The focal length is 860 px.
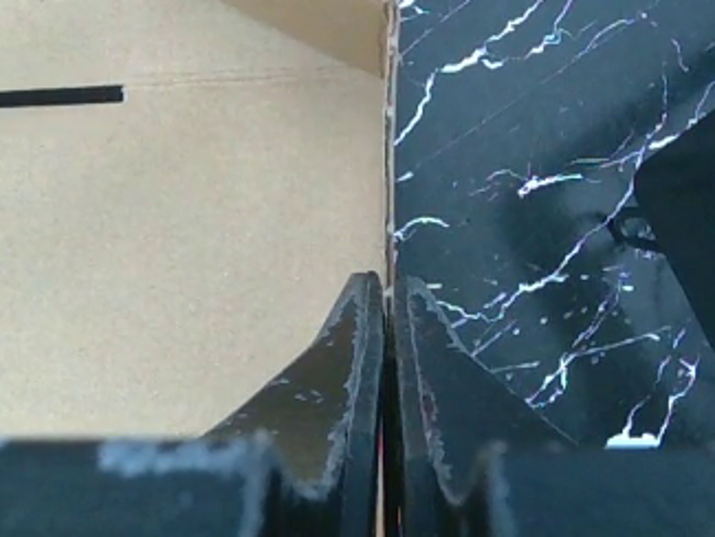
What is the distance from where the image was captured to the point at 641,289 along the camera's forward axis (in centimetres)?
31.6

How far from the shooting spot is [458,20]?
29.2cm

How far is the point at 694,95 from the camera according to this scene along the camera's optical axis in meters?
0.329

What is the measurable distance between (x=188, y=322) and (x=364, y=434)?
13.0 cm

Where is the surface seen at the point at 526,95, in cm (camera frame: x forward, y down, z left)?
(30.1, -6.2, -6.0)

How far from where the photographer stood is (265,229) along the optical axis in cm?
21.0

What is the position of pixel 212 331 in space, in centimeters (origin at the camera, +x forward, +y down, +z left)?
(21.1, 1.5, 3.5)

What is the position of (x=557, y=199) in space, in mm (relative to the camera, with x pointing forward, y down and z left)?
(304, -25, -71)

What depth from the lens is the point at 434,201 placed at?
287 mm

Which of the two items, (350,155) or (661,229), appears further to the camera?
(661,229)

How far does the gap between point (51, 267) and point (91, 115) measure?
0.038m

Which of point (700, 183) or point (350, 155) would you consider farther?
point (700, 183)

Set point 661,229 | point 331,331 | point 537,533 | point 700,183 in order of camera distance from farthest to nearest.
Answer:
1. point 661,229
2. point 700,183
3. point 331,331
4. point 537,533

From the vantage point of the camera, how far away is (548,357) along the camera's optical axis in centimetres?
30.1

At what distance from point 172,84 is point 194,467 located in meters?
0.186

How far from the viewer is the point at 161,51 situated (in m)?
0.209

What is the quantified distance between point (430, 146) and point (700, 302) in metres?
0.107

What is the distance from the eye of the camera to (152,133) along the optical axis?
21.0 centimetres

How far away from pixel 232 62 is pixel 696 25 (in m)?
0.211

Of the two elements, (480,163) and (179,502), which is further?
(480,163)

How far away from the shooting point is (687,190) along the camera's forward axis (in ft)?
0.874

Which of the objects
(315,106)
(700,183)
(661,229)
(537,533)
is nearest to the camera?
(537,533)

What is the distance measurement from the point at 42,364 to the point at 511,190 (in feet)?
0.533
